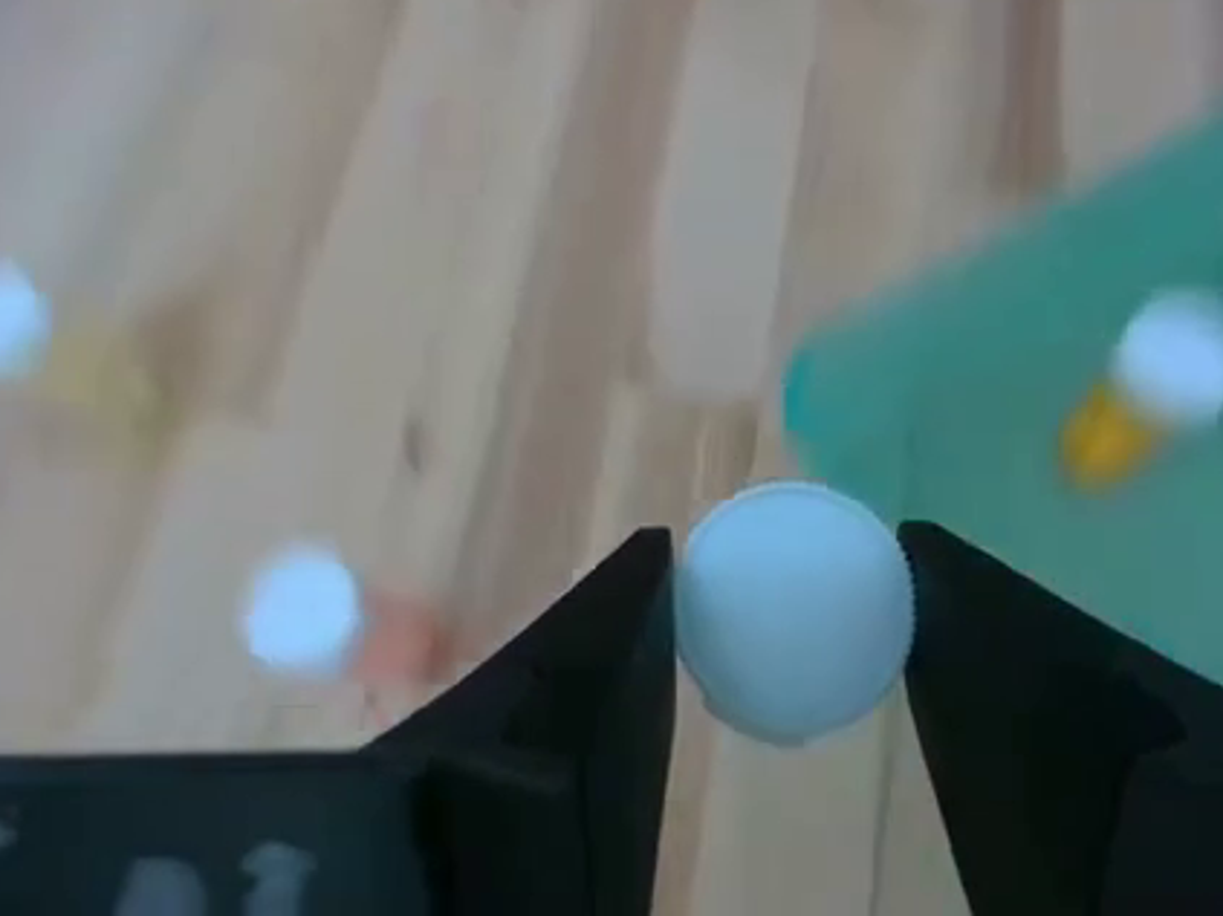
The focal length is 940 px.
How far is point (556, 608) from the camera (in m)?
0.08
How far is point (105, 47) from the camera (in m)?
0.35
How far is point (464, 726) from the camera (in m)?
0.06
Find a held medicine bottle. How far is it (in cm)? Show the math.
Position in the image: (796, 611)
Opposite edges: (793, 481), (793, 744)
Size in pixels = 744 - 481 = 263 px
Physical size ≈ 2.8 cm
Depth = focal length * physical size / size in pixels = 940 * 2.8 / 263 = 10.0 cm
